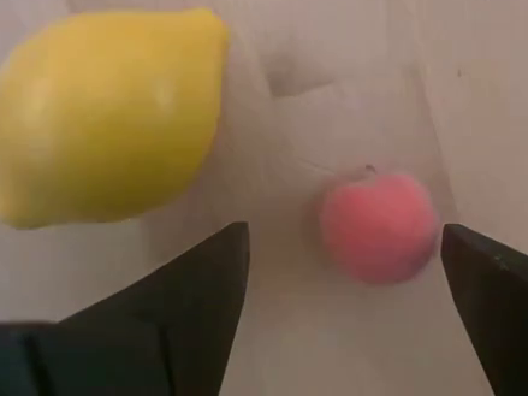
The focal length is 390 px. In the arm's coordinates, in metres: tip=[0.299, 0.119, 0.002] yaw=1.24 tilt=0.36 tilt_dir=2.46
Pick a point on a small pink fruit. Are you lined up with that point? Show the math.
Small pink fruit: pixel (377, 228)
Spot straight below the gripper: (352, 241)
Gap right in the image: about 0.006 m
Gap up in the image: about 0.003 m
Image right, in the arm's axes = (cos(yaw), sin(yaw)) = (cos(1.24), sin(1.24)) = (0.325, 0.946)
Image up, in the arm's axes = (-sin(yaw), cos(yaw)) = (-0.946, 0.325)
Move = gap right * image right + gap up * image up = 0.006 * (0.325, 0.946) + 0.003 * (-0.946, 0.325) = (-0.001, 0.007) m
Goal = tip + move = (0.299, 0.119) + (-0.001, 0.007) = (0.298, 0.126) m
Length of the move = sqrt((-0.001)^2 + 0.007^2) = 0.007 m
Lined up (within 0.02 m)? 0.007 < 0.02, so yes
